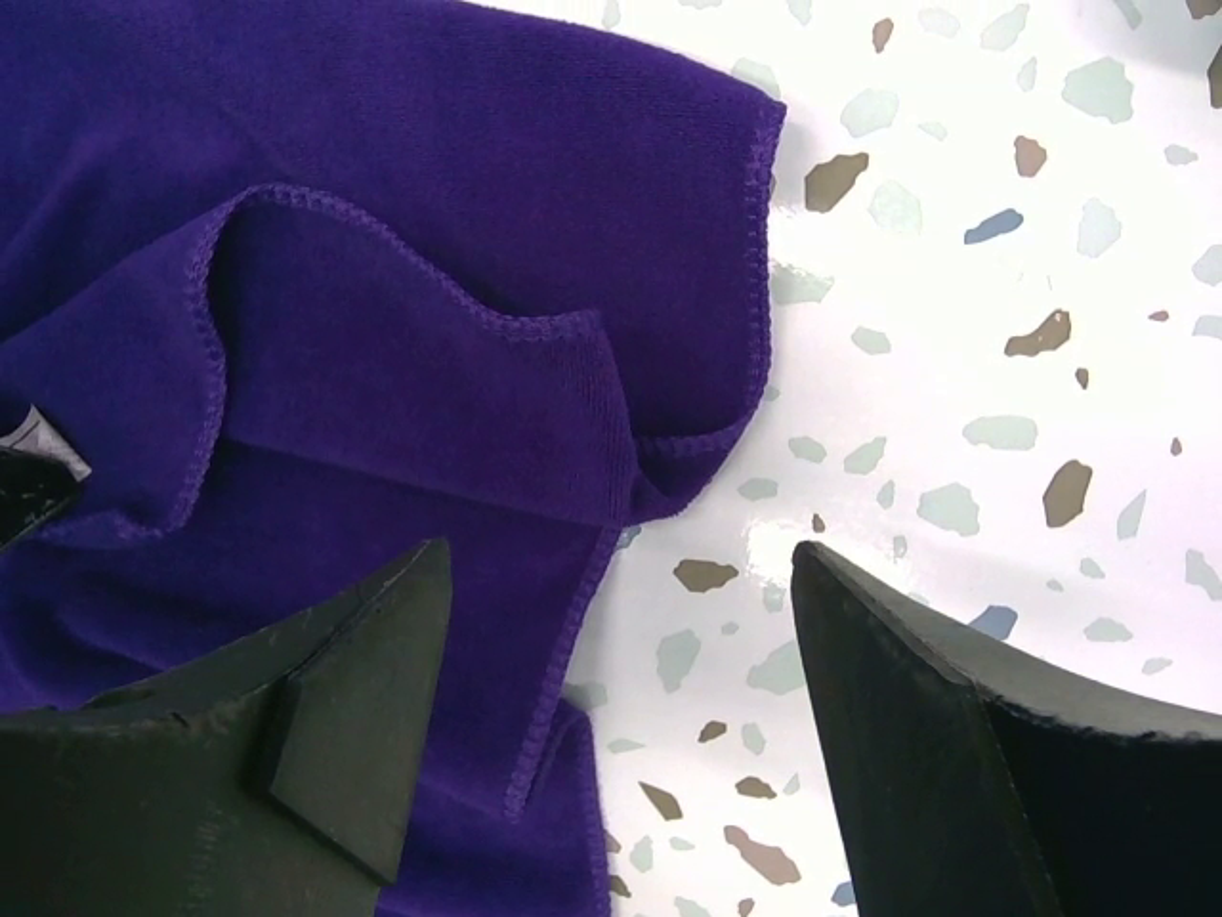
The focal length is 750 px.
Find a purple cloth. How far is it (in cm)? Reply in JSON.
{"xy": [371, 277], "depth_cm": 20.7}
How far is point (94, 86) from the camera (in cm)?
20.9
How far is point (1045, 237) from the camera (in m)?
0.206
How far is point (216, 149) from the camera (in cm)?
20.5
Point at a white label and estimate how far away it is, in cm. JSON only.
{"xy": [35, 438], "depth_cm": 21.7}
